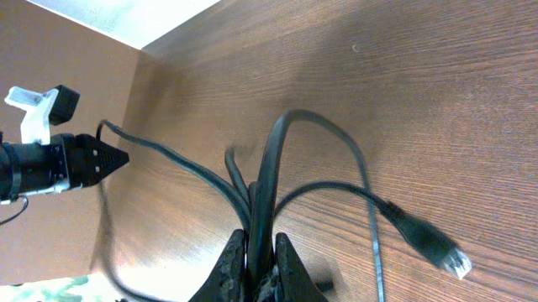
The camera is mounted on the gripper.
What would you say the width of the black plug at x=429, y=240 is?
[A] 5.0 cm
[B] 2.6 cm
B
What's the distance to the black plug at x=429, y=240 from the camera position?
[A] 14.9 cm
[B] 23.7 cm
B
